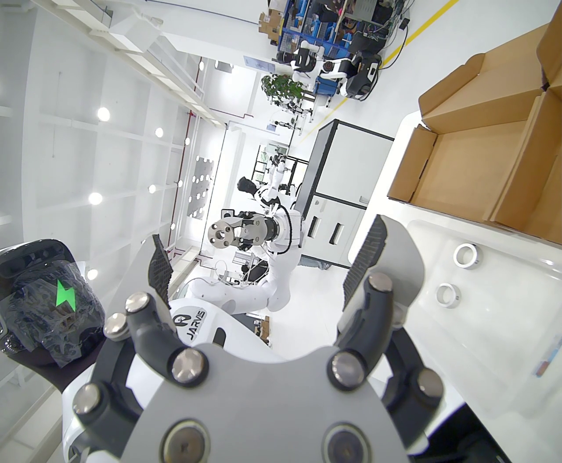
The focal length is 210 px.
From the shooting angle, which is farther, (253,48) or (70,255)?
(253,48)

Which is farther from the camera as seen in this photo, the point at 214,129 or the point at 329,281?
the point at 214,129

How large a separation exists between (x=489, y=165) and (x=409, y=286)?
0.52m

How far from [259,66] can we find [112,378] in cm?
484.1

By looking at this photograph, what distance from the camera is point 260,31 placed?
10.602 feet

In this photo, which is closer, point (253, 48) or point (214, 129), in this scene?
point (253, 48)

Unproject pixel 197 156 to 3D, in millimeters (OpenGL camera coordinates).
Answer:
(-2192, 2136, -6278)

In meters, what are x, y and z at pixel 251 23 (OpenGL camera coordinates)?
(-0.292, 3.378, -3.269)

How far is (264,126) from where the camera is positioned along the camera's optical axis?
6.00 meters

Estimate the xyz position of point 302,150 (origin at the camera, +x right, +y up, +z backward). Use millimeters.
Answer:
(805, 1973, -5313)

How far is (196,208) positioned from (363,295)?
22.801ft

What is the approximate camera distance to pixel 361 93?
3.14m

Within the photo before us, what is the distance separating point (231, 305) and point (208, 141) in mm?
6427

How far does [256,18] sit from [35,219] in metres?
4.46

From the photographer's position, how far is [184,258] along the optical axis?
20.981ft

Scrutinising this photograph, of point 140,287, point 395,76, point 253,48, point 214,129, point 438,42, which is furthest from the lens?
point 214,129

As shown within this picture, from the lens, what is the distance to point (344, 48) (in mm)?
3466

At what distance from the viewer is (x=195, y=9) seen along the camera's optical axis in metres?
3.15

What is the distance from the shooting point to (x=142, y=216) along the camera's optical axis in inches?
191.24

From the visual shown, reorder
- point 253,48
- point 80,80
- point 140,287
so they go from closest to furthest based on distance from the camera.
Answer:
1. point 140,287
2. point 80,80
3. point 253,48

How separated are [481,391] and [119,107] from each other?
499.7 centimetres

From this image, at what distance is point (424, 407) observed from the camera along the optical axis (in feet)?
0.20

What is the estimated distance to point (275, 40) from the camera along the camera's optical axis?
10.804 feet
